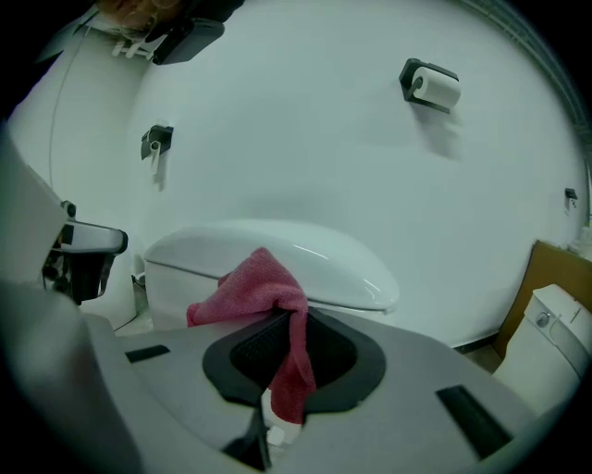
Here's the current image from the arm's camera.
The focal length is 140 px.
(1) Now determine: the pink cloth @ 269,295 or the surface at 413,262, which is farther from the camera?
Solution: The surface at 413,262.
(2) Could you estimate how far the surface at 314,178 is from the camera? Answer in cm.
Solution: 36.1 cm.
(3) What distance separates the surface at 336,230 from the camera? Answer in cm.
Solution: 37.4 cm.
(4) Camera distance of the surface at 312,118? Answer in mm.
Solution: 324 mm.
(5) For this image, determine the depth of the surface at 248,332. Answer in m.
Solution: 0.066 m.
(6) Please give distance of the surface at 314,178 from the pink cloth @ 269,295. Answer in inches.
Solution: 13.4 in.
